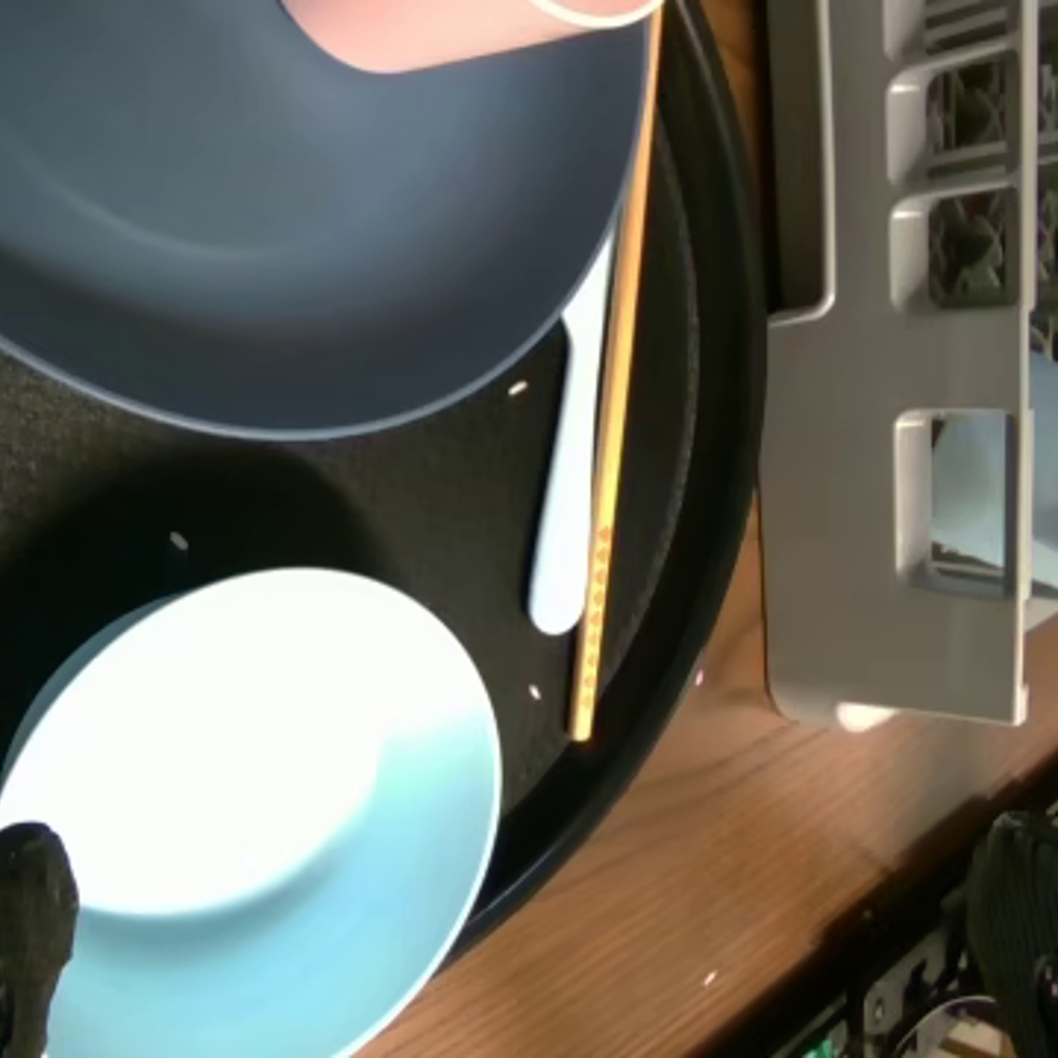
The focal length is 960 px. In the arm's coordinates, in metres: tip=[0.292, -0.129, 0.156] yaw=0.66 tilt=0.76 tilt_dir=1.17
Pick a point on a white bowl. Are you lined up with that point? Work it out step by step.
White bowl: pixel (268, 809)
Going straight down, the gripper lands at: (130, 646)
Gap right in the image ≈ 0.045 m
Gap up in the image ≈ -0.058 m
Image right, in the arm's axes = (cos(yaw), sin(yaw)) = (cos(0.66), sin(0.66)) = (0.790, 0.613)
Image up, in the arm's axes = (-sin(yaw), cos(yaw)) = (-0.613, 0.790)
Move = gap right · image right + gap up · image up = 0.045 · (0.790, 0.613) + (-0.058) · (-0.613, 0.790) = (0.071, -0.018) m
New position = tip + move = (0.292, -0.129) + (0.071, -0.018) = (0.363, -0.147) m
Distance to move = √(0.071² + (-0.018)²) = 0.073 m
Lined up (within 0.02 m)? 0.073 ≥ 0.02, so no
